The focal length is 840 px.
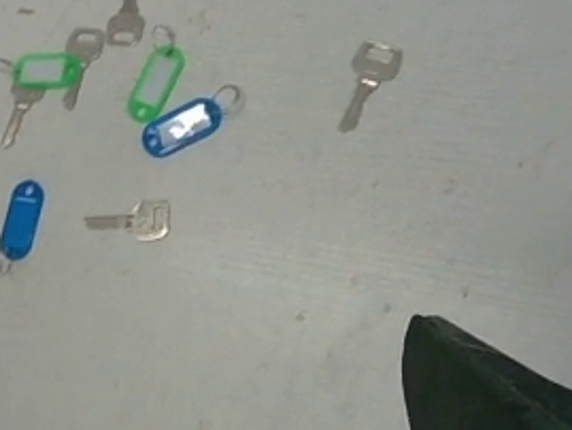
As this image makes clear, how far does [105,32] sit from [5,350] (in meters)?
0.20

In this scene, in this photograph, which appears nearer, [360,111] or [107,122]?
[360,111]

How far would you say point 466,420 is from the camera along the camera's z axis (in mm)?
122

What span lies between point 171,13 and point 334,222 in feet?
0.55

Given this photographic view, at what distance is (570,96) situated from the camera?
0.42 meters

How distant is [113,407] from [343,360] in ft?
0.42

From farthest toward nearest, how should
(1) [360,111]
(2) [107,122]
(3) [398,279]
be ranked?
1. (2) [107,122]
2. (1) [360,111]
3. (3) [398,279]

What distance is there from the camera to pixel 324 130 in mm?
452

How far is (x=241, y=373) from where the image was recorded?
43.0 cm

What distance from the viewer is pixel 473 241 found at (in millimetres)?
415

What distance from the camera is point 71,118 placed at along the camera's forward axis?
0.50 meters

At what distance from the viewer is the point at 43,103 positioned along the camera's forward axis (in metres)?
0.51

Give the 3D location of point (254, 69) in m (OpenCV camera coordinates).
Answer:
(-0.019, -0.082, 0.473)

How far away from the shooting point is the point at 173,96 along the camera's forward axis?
0.48 metres

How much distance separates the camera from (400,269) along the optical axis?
0.42 meters

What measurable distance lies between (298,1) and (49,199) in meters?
0.18

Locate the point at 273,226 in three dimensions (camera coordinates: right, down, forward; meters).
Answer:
(-0.007, 0.006, 0.446)

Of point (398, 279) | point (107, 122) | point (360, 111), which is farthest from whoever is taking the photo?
point (107, 122)

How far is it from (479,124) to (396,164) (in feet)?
0.15

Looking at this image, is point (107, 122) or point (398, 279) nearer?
point (398, 279)

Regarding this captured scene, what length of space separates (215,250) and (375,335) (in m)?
0.10

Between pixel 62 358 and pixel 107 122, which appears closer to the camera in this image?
pixel 62 358

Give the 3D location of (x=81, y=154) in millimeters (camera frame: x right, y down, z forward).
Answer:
(-122, -36, 491)
